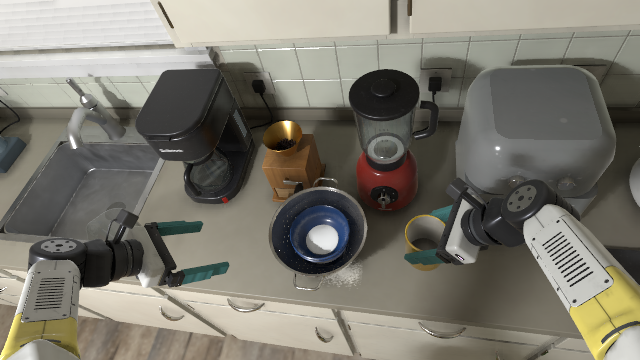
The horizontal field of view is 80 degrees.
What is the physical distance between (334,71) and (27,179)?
3.790 feet

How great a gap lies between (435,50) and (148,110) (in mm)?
760

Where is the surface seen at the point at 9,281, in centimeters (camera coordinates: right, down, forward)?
(-119.1, 38.9, 147.0)

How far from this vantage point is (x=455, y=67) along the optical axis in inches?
41.15

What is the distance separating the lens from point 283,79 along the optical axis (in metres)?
1.184

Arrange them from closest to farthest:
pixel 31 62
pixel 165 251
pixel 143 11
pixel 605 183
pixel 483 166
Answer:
pixel 165 251 → pixel 483 166 → pixel 605 183 → pixel 143 11 → pixel 31 62

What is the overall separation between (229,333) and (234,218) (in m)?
0.853

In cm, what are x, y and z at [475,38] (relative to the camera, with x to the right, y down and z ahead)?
(39.1, -35.6, 96.4)

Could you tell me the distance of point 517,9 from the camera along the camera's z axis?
0.566 m

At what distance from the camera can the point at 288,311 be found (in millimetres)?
1149

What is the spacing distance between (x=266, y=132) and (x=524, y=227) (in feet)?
2.203

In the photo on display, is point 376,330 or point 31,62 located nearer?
point 376,330

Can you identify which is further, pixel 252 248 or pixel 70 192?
pixel 70 192

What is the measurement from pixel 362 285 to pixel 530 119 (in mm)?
530

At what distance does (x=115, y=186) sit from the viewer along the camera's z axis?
4.919 feet

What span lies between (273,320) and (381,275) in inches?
19.88

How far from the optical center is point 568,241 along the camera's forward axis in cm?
42.9

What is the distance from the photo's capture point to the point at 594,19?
56.0 cm

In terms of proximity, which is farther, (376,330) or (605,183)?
(376,330)

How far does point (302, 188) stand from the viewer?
1.002 metres

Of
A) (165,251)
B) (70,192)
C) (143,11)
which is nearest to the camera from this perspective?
(165,251)

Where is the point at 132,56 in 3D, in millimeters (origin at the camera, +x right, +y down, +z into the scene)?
(-571, -376, 1167)

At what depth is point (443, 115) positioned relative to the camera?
1184mm
